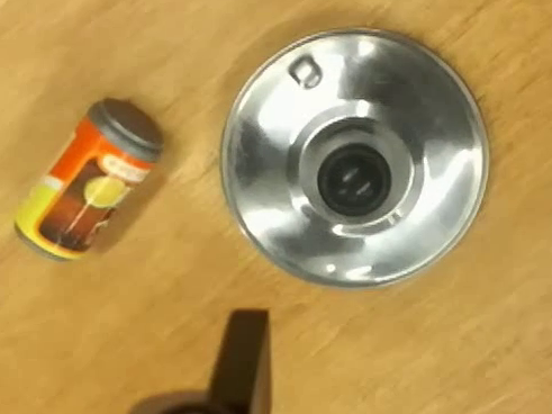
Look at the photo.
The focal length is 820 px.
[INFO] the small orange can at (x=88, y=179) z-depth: 11 inches
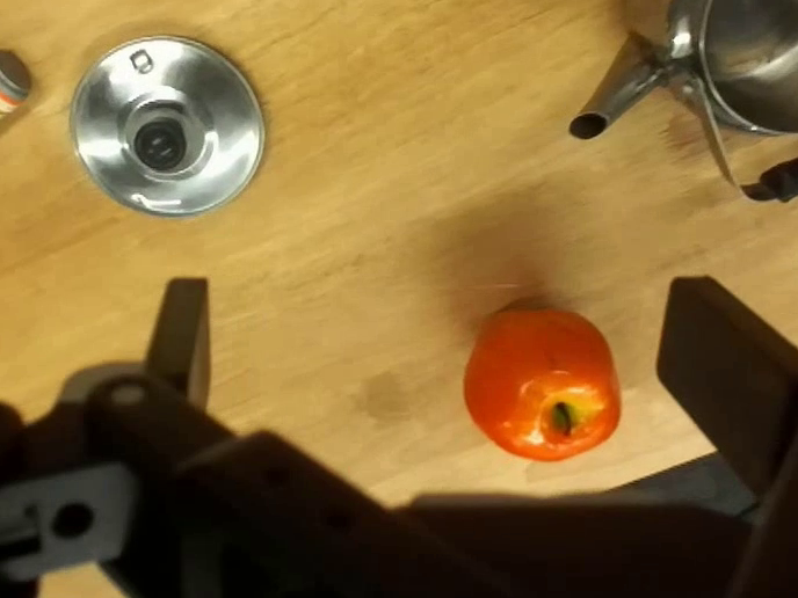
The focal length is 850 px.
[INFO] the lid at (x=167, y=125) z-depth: 16 inches
